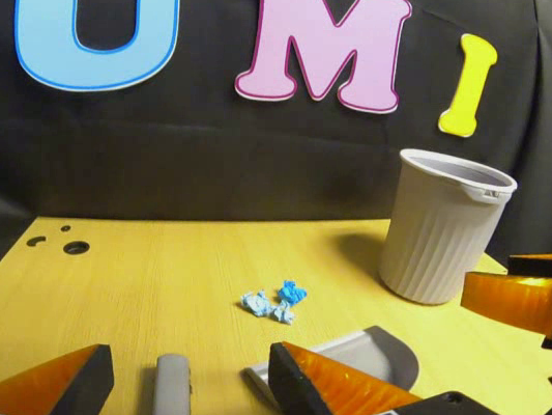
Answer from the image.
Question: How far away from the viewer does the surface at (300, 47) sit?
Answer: 563 millimetres

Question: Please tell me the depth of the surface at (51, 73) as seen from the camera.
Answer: 429 millimetres

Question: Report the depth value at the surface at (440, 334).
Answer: 483 millimetres

